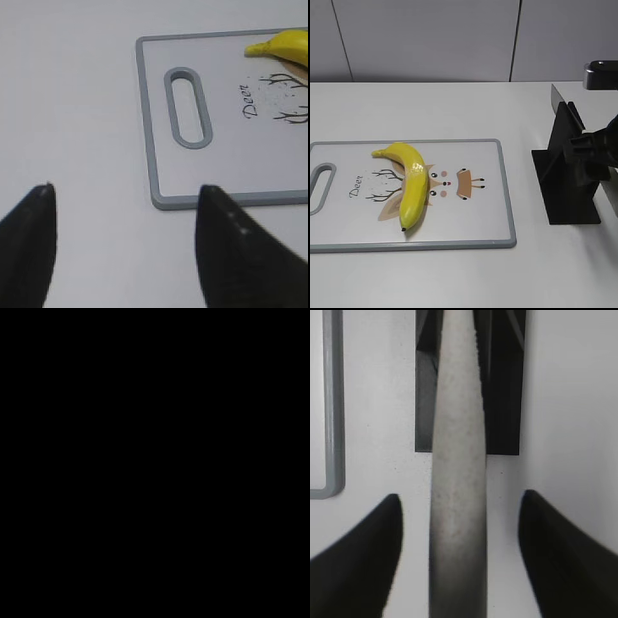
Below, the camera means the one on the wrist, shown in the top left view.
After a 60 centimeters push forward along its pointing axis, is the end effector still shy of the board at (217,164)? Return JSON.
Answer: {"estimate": false}
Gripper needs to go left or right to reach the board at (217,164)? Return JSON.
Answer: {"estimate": "right"}
